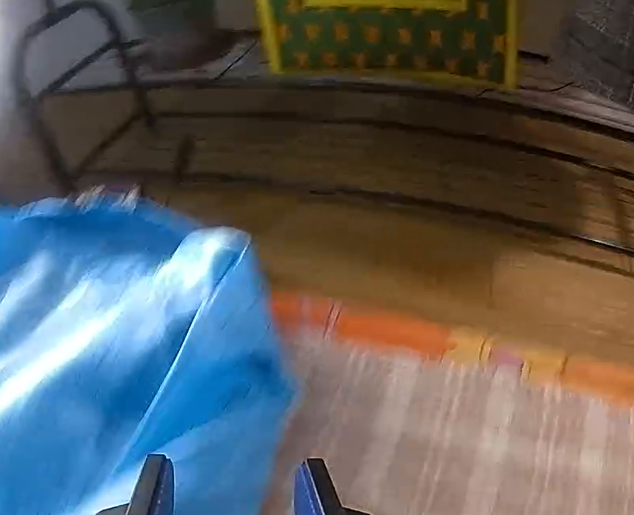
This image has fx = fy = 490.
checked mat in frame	True
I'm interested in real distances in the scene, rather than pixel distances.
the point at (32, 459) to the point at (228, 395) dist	9.3 cm
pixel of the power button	Power button not found
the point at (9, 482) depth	16.4 cm
